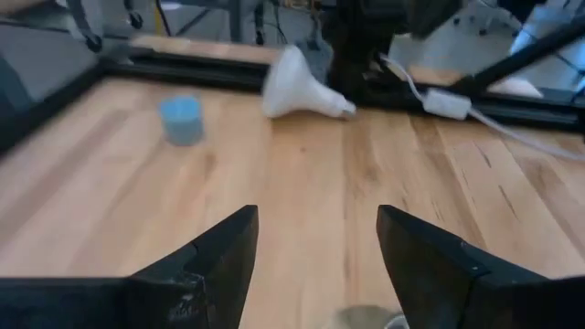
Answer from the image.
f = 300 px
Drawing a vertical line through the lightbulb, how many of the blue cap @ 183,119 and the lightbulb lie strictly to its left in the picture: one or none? One
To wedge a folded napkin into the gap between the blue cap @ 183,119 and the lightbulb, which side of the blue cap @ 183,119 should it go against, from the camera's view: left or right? Right
